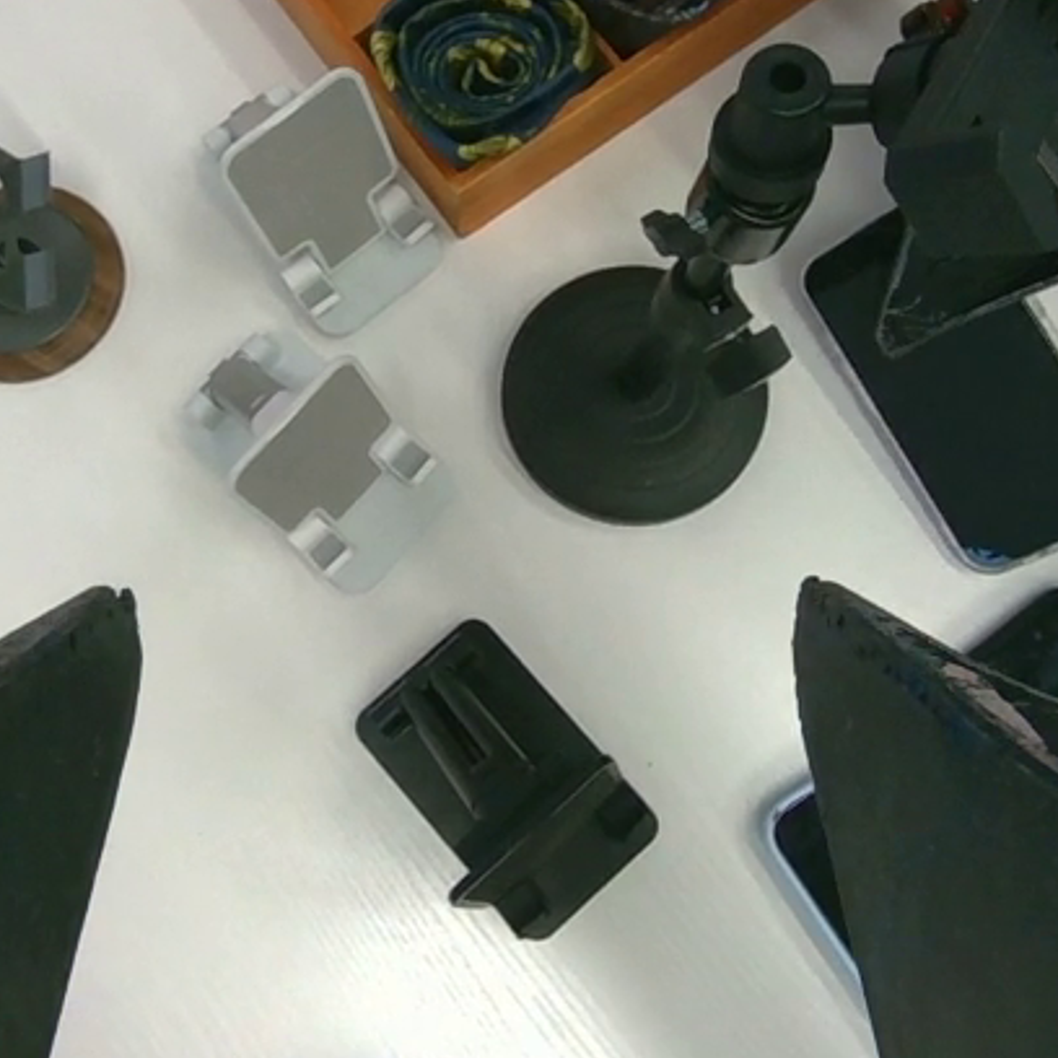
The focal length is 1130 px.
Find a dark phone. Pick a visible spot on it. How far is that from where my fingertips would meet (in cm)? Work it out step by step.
Where the fingertips would meet: at (461, 603), depth: about 14.9 cm
Dark phone: at (997, 431), depth: about 46.5 cm
Ahead = object depth - fingertip depth = 46.5 - 14.9 = 31.6 cm
Right of the fingertips: about 21.8 cm
Down from the fingertips: about -3.1 cm
Total distance = sqrt(ahead^2 + right^2 + down^2) = sqrt(31.6^2 + 21.8^2 + (-3.1)^2) = 38.5 cm
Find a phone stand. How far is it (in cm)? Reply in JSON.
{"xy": [11, 250], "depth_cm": 45.1}
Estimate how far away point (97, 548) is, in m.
0.482
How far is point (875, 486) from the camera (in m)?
0.471
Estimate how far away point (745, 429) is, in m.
0.468
